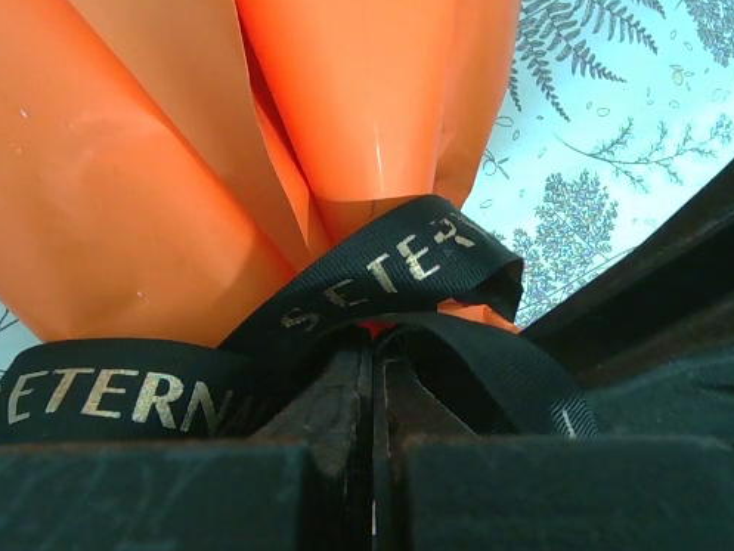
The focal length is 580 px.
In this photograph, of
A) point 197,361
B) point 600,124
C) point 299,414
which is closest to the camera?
point 299,414

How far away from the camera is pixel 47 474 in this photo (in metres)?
0.03

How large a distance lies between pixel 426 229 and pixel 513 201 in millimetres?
124

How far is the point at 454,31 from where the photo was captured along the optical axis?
135 millimetres

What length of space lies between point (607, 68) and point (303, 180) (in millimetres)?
199

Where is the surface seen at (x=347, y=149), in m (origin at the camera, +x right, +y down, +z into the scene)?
(-0.004, -0.028, 0.127)

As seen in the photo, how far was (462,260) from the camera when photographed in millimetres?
132

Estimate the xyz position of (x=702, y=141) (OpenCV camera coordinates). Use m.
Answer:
(0.176, -0.070, 0.299)

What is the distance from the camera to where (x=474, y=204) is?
0.23 m

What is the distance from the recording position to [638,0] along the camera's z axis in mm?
277

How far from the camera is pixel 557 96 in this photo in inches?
9.99

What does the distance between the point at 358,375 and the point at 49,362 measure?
0.191 ft

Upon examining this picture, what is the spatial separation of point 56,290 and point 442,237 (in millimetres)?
81

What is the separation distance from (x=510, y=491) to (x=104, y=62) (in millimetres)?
107

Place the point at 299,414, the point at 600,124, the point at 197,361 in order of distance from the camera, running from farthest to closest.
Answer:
the point at 600,124, the point at 197,361, the point at 299,414

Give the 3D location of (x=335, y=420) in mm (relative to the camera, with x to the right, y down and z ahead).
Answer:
(-5, 22, 89)

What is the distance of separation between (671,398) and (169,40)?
11.8cm

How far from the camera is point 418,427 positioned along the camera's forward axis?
0.09m

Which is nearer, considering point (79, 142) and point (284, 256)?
point (79, 142)

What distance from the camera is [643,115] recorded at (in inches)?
10.97

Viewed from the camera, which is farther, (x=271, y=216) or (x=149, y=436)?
(x=271, y=216)

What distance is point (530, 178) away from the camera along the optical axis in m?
0.25
